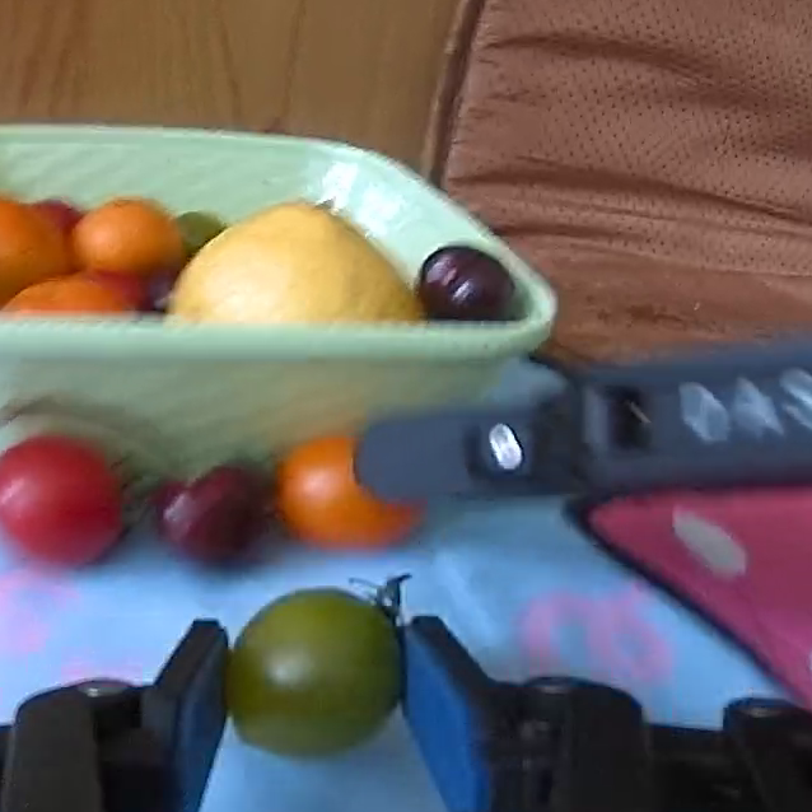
(1) To move the dark cherry at (x=214, y=513) off the picture by the shortest route, should it be slid right or left?
Solution: left
(2) Rejecting the object shown lower in the frame, which of the dark cherry at (x=214, y=513) or the green tomato at (x=313, y=671) would be chosen?
Solution: the dark cherry
